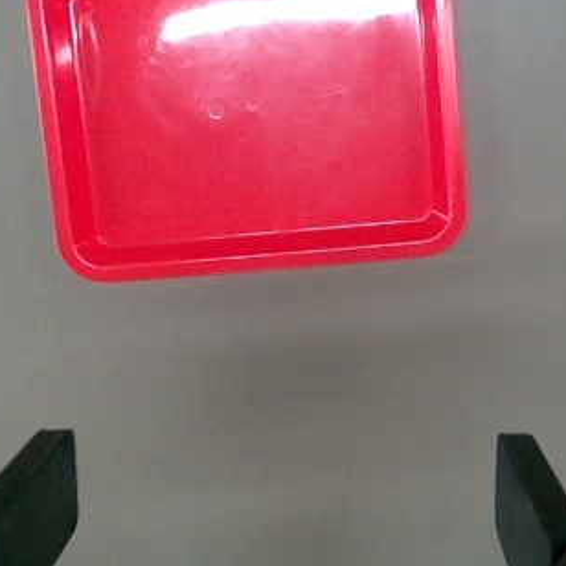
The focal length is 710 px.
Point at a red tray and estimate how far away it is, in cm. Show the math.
Pixel: (247, 92)
Edges: (43, 121), (457, 83)
Span in the image = sqrt((457 - 43)**2 + (121 - 83)**2) = 416 px
Physical span ~ 33.1 cm
Distance = focal length * physical span / span in the image = 710 * 33.1 / 416 = 56.5 cm
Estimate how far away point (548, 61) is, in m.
0.58
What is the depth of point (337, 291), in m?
0.60
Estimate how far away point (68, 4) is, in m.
0.58
